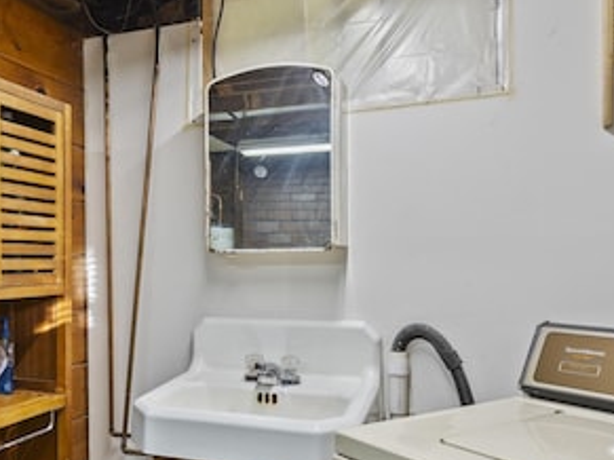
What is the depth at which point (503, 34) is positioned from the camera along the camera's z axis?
2.05 m

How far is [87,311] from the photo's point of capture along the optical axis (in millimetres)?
2274

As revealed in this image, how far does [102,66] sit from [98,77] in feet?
0.14

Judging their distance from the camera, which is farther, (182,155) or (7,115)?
(182,155)

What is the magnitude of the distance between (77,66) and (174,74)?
1.29 ft

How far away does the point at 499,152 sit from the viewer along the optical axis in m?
2.02

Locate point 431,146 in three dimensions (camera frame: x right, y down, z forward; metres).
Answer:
(0.36, -0.25, 2.07)

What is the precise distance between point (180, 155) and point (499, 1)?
1.08 metres

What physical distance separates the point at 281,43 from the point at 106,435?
1.52 metres

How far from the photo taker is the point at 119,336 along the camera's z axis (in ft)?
7.39

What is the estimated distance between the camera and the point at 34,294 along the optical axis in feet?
5.46

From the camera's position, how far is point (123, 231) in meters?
2.27

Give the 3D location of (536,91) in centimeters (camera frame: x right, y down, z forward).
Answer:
(63, -39, 201)

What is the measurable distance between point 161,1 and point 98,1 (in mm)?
252

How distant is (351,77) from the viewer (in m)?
2.15

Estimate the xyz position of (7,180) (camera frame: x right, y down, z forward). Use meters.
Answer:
(-0.78, -0.13, 1.58)

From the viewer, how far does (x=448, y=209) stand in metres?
2.05

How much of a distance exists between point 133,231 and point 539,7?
1436 mm

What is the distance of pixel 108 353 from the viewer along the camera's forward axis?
225cm

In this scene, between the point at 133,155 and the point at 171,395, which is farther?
the point at 133,155
